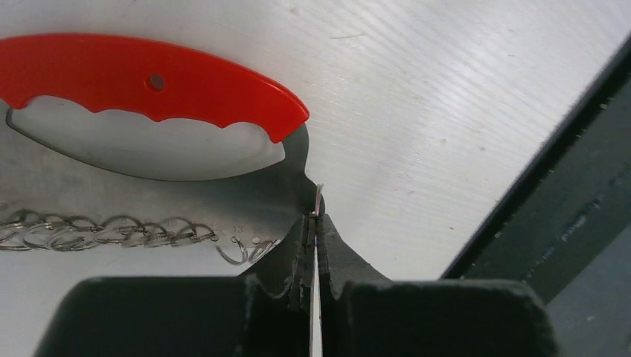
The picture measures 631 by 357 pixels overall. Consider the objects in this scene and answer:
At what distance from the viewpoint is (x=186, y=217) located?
6.32 inches

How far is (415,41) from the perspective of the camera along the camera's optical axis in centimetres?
14.5

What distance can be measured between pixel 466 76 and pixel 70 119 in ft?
0.582

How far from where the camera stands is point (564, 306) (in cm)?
32.2

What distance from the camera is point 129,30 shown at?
116mm

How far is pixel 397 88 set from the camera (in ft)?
0.507

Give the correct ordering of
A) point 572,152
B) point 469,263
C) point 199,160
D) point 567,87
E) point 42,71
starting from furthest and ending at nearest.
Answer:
point 469,263 > point 572,152 > point 567,87 > point 199,160 > point 42,71

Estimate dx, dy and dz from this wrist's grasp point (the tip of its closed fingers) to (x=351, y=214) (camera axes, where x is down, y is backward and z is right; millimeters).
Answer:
(1, -38, 20)

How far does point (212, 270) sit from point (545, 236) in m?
0.245

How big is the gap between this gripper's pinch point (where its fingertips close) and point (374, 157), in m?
0.049

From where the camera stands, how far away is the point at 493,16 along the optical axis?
0.148 m

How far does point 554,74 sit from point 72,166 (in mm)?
240

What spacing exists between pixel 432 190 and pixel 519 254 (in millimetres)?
118

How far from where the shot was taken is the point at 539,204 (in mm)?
226

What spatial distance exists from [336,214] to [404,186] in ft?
0.139

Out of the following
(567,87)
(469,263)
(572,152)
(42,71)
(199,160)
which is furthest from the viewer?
(469,263)

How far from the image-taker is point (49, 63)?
111 millimetres

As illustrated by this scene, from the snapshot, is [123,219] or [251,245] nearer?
[123,219]

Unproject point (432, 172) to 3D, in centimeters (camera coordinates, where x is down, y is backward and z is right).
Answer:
(-0.5, -18.6, 6.5)

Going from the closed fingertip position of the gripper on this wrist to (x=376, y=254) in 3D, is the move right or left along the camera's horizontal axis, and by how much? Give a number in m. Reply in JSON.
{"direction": "right", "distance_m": 0.039}

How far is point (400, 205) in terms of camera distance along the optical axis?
7.61 inches

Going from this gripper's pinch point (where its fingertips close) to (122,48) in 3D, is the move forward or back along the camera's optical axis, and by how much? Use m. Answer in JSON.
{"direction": "back", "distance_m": 0.036}

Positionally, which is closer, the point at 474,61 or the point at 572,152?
the point at 474,61

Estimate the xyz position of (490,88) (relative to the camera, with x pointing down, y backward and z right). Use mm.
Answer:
(-49, -167, 89)

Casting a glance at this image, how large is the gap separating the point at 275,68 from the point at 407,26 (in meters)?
0.061

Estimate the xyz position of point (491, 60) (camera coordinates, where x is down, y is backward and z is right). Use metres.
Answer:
(-0.060, -0.159, 0.085)

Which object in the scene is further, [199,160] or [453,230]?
[453,230]
